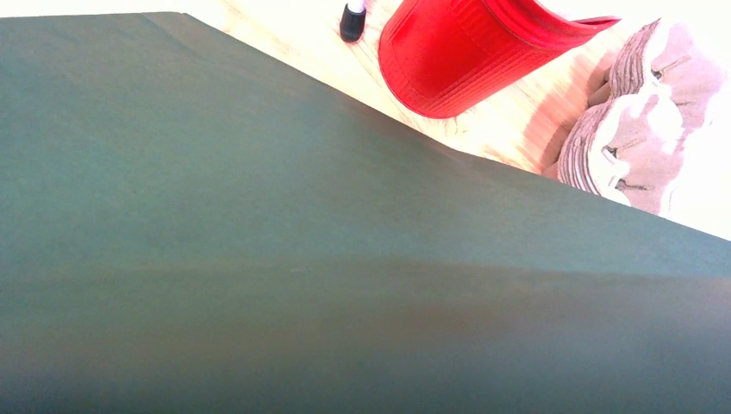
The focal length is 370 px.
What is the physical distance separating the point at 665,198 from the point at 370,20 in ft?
0.971

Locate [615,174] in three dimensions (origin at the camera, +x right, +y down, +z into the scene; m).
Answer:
(0.241, -0.029, 0.349)

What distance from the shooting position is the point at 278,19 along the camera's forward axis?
0.294 meters

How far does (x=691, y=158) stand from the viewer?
0.322 metres

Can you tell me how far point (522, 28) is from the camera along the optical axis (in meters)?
0.197

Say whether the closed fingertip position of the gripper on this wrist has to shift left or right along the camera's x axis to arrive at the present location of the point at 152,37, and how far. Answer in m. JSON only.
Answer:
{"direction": "left", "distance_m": 0.146}

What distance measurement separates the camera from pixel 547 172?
352 millimetres

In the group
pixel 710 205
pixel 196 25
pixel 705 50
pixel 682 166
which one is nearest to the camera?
pixel 196 25

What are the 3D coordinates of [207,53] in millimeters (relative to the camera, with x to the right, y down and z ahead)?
(-115, -112, 273)

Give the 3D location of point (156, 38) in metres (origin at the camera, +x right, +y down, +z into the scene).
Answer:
(-0.149, -0.121, 0.266)

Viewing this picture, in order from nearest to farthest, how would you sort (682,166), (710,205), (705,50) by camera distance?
(682,166) < (705,50) < (710,205)

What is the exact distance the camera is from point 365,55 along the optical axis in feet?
1.034

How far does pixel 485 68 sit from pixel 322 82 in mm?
129

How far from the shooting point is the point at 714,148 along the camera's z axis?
1.487ft

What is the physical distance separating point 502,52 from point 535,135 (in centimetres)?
17.4

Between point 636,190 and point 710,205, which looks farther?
point 710,205

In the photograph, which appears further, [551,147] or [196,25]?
[551,147]

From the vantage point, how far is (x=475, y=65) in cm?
24.0

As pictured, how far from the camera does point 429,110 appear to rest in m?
0.318

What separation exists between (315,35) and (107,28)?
0.487 ft

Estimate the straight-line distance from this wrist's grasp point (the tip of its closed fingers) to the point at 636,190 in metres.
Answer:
0.318

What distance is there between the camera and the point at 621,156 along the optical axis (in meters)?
0.349

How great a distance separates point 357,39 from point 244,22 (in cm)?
9.1

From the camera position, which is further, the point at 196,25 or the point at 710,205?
the point at 710,205

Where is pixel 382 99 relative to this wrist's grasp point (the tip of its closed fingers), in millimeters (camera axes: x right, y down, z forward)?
(23, -108, 167)

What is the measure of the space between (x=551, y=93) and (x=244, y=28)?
0.988ft
